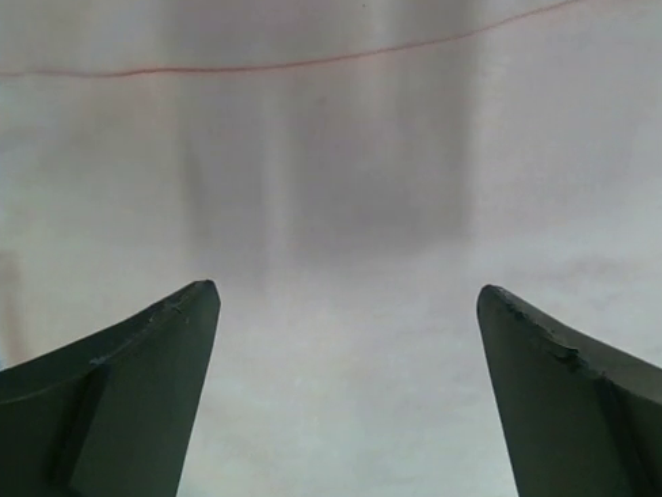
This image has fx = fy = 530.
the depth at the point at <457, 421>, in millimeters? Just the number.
218
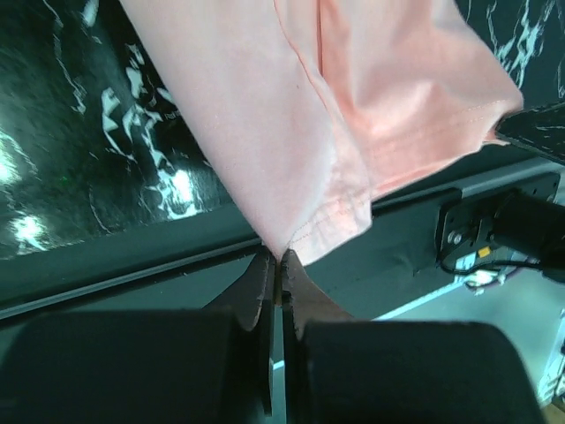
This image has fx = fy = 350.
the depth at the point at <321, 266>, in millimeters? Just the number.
302
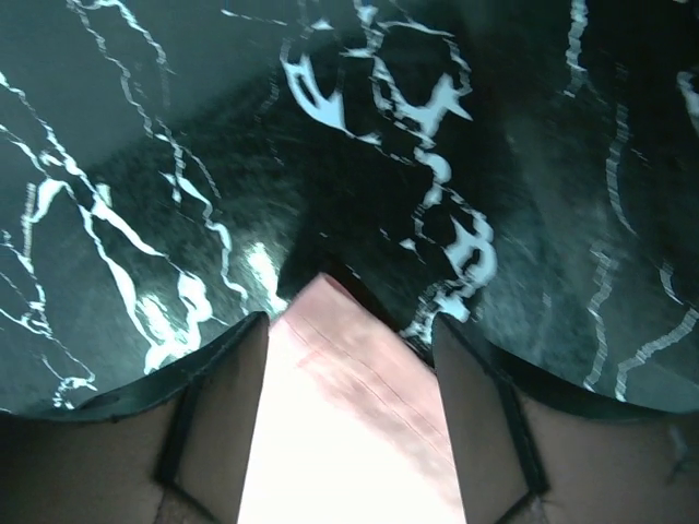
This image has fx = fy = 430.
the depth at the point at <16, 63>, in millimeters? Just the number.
139
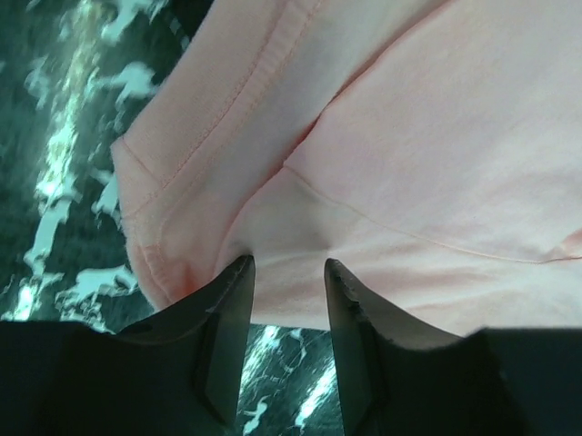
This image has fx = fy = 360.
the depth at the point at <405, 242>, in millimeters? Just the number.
160
